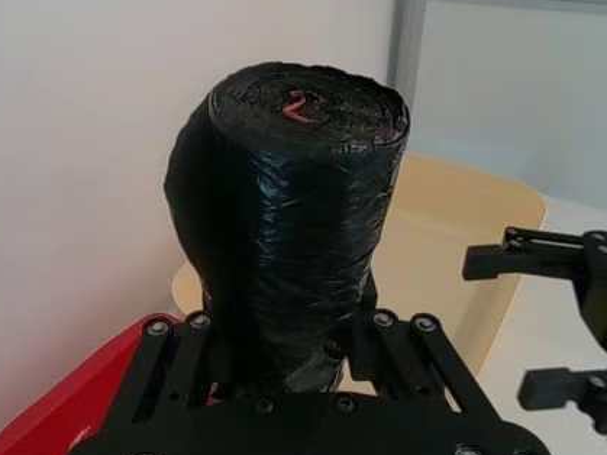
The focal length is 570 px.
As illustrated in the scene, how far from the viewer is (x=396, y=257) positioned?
0.662 metres

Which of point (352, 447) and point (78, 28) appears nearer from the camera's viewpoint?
point (352, 447)

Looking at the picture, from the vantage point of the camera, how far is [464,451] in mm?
108

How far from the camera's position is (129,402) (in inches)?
5.03

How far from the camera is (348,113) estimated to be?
12.2 centimetres

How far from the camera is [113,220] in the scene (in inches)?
17.84

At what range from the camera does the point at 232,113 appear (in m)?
0.117

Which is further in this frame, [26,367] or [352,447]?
[26,367]

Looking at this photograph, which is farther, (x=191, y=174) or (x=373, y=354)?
(x=373, y=354)

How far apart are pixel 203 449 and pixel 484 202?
61.5 centimetres

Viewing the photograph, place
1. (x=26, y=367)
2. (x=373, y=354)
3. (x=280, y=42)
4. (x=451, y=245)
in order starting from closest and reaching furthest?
(x=373, y=354)
(x=26, y=367)
(x=280, y=42)
(x=451, y=245)

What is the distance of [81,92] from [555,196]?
0.771 m

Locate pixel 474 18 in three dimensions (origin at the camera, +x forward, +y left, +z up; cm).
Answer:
(87.5, -26.1, 32.0)

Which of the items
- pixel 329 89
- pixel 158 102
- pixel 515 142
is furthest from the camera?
pixel 515 142

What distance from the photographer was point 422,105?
96.5 cm

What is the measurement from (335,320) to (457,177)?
56.3 cm

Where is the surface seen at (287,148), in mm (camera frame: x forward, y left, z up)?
(108, 3, 15)

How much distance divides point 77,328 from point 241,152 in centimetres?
39.3

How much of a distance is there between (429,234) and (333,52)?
10.20 inches

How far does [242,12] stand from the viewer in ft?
1.708

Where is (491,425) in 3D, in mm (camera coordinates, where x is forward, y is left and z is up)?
(113, -37, -39)

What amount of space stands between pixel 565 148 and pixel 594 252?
65.2 centimetres

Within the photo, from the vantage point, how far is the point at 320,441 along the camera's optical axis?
10.8 cm
